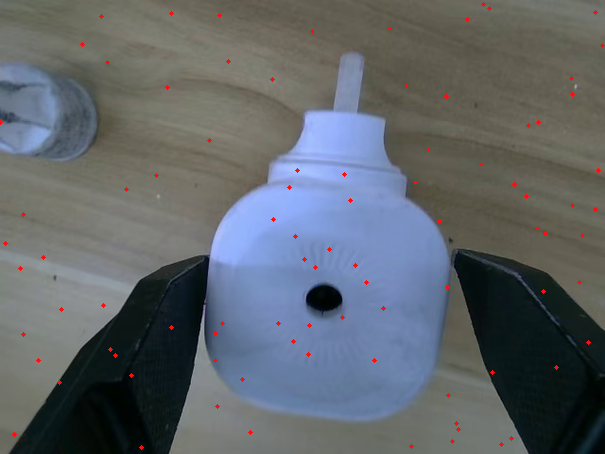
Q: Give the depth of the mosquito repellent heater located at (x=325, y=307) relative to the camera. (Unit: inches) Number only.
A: 3.5
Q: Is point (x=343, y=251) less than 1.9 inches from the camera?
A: No.
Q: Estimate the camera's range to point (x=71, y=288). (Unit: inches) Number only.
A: 4.8
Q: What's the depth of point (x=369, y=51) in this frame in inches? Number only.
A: 4.2
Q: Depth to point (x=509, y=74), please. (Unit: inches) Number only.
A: 4.2
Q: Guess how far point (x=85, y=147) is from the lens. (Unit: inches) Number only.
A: 4.5
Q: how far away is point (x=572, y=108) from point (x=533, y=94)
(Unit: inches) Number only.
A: 0.5
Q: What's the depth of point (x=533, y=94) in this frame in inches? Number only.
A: 4.2
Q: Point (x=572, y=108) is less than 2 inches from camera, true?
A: No.
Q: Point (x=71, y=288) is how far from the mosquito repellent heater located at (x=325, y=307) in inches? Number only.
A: 3.5
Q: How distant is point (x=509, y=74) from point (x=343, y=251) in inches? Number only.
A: 3.0
